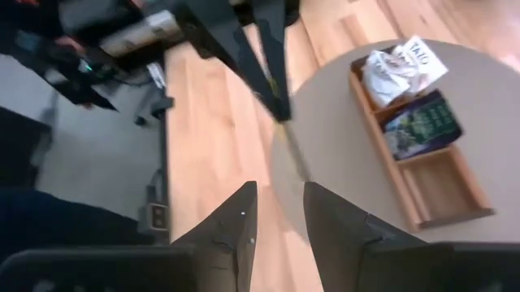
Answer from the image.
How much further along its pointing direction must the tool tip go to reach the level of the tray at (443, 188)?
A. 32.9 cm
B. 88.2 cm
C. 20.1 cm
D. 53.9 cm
C.

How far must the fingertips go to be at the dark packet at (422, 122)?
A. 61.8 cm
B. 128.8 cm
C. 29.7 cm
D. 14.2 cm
C.

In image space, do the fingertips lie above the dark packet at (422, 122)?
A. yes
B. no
B.

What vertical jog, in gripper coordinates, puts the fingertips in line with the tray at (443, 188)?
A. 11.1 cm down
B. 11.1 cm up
A.

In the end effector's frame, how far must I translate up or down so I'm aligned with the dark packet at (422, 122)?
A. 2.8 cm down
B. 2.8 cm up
A.

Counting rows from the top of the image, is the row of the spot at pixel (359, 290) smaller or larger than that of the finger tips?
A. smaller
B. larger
B.

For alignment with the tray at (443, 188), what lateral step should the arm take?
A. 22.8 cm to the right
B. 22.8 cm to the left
A.

